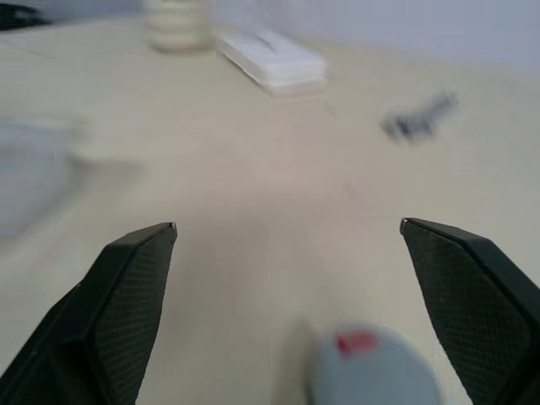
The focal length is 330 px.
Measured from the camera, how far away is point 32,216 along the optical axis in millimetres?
208

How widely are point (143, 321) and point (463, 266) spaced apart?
0.07 meters

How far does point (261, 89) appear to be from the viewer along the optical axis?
1.344ft

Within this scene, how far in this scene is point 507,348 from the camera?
0.199ft

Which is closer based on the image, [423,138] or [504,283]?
[504,283]

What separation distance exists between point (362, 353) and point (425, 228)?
60 mm

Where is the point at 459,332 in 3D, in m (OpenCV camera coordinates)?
(0.044, 0.030, 0.074)

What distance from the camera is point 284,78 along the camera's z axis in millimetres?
413

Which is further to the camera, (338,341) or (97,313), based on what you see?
(338,341)

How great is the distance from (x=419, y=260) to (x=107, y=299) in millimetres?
78

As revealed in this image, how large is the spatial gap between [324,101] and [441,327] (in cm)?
33.0

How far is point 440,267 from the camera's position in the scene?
0.268 ft

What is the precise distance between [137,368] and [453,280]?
0.242ft

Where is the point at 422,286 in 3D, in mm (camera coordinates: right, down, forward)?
(43, 24, 90)

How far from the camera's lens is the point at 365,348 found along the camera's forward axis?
123 mm

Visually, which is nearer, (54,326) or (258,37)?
(54,326)

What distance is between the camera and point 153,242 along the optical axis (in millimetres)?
83

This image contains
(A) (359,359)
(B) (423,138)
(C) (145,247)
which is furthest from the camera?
(B) (423,138)

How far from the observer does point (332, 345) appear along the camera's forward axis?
12.6 cm

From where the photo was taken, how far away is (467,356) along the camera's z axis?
71mm

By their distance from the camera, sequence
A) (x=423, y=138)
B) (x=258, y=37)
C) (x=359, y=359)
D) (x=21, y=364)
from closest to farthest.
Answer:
(x=21, y=364) < (x=359, y=359) < (x=423, y=138) < (x=258, y=37)

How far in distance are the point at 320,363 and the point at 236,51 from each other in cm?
44.2

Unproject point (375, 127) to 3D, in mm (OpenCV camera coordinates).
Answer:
(107, -69, 322)
